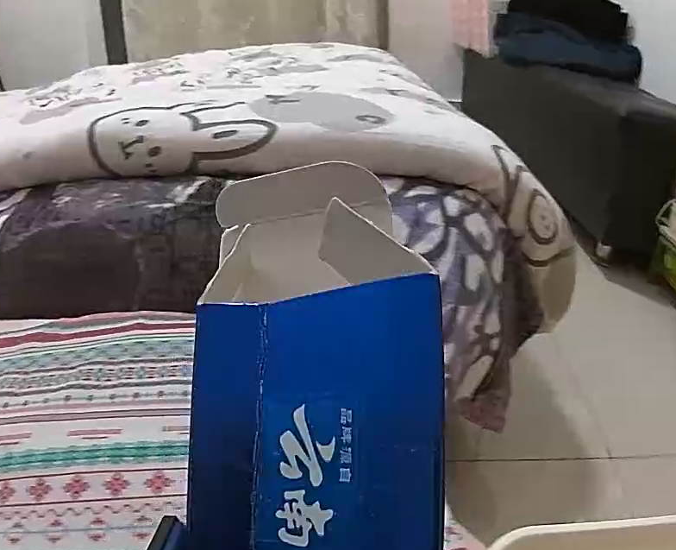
The range from the camera to the surface at (360, 4) is 217 centimeters.
The surface at (549, 338) and the surface at (3, 44) are 283 centimeters apart.
The distance between the camera and the surface at (3, 44) comes out to 222 centimeters.
The surface at (453, 46) is at a depth of 231 centimeters.
The depth of the surface at (39, 47) exceeds that of the surface at (261, 192) by 212 centimeters.
Along the camera's viewing axis, the surface at (628, 508) is 58 centimeters out.
The distance from the camera to the surface at (549, 338) is 91 centimeters.
